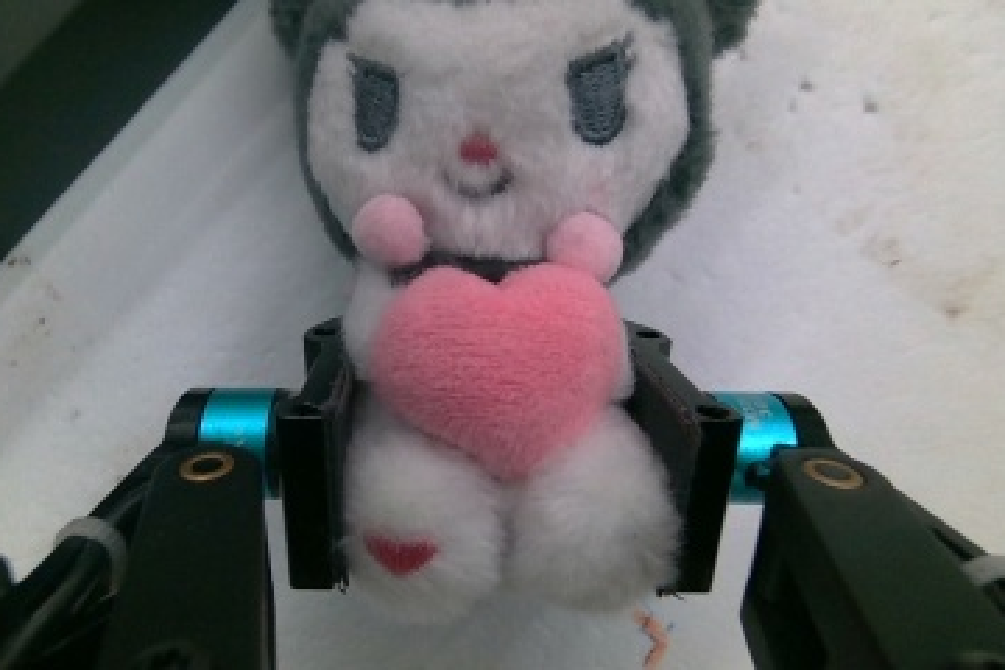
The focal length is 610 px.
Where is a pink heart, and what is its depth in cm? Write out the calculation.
Location: (498, 369)
Endpoints: (405, 291), (598, 409)
Apparent size = sqrt((598 - 405)**2 + (409 - 291)**2) = 226 px
Physical size ~ 2.2 cm
Distance from the camera = focal length * physical size / apparent size = 610 * 2.2 / 226 = 5.9 cm
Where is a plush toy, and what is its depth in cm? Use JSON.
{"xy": [506, 115], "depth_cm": 6.2}
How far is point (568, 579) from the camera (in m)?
0.06
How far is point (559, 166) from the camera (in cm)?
6.3
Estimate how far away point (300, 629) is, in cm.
11.8
